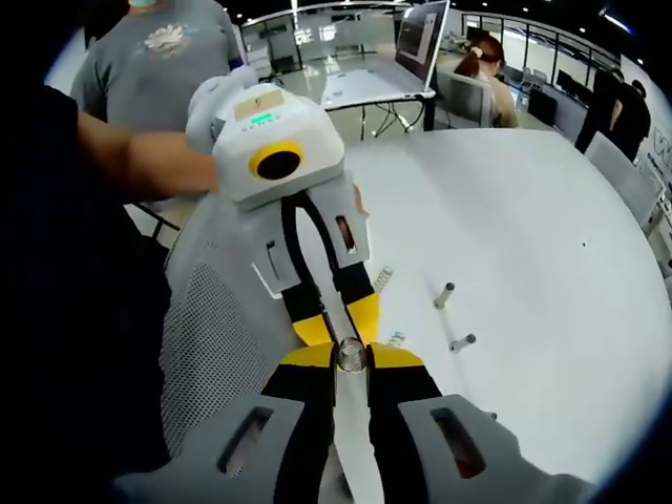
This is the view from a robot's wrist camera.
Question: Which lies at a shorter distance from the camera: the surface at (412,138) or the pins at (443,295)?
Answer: The pins at (443,295)

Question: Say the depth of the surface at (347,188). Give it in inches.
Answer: 6 inches

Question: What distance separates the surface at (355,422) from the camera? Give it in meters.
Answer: 0.20 meters

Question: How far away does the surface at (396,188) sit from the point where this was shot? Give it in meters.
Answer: 0.42 meters

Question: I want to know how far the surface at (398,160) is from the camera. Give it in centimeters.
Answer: 48 centimeters

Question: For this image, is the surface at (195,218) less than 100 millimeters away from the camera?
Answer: No

